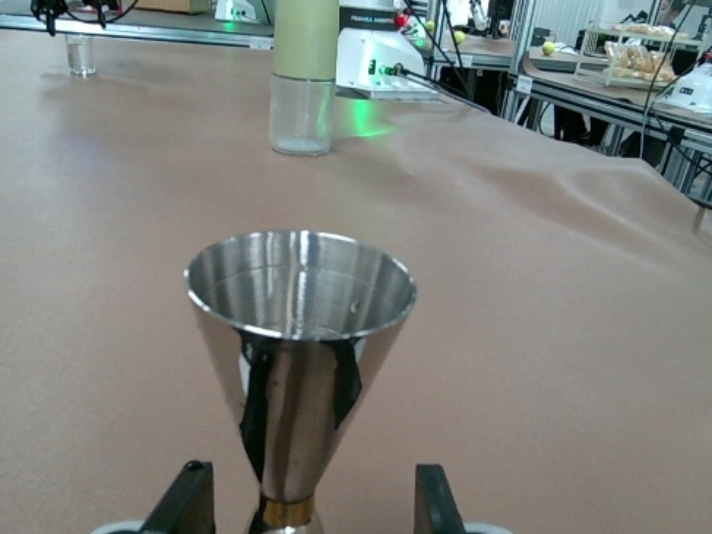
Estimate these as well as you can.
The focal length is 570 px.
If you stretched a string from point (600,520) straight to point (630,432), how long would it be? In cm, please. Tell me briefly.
Approximately 6.3 centimeters.

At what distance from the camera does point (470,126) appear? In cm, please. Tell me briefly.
Roughly 90.2 centimeters.

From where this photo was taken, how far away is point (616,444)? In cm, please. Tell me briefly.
25.3 centimeters, roughly.

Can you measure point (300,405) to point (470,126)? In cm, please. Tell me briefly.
Looks like 85.5 centimeters.

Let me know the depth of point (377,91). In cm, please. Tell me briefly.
Depth: 108.9 centimeters.

